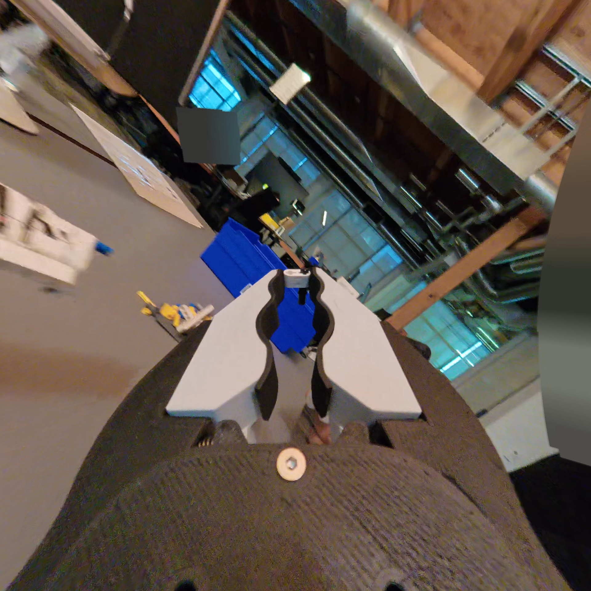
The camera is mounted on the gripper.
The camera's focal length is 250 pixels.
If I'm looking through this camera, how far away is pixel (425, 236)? 495.9 centimetres or so.
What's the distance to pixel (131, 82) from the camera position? I'd say 34.4 centimetres.
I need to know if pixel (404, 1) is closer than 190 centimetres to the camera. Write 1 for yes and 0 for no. 0
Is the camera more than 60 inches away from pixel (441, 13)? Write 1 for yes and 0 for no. 1
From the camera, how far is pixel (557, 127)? It's about 239.2 centimetres away.
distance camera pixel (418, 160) Around 405.6 centimetres.
